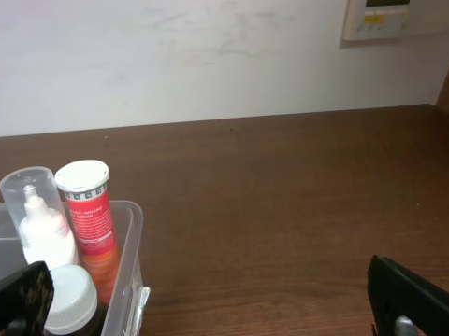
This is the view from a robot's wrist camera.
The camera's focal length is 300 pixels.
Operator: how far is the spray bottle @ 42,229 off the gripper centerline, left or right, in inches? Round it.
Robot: Left 4 in
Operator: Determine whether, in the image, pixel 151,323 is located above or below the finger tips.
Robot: Below
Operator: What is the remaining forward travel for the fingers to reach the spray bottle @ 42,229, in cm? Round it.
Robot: Approx. 8 cm
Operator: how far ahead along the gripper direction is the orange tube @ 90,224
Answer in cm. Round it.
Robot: Approx. 10 cm
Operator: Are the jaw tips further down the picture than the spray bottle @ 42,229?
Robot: Yes
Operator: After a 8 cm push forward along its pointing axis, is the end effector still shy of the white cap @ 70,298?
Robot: No
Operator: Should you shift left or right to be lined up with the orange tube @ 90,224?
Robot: Left
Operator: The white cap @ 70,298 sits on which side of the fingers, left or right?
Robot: Left
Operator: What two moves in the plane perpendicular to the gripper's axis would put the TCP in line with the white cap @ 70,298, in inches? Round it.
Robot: Left 3 in, down 2 in
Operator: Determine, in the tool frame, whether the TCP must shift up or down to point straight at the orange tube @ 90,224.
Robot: Down
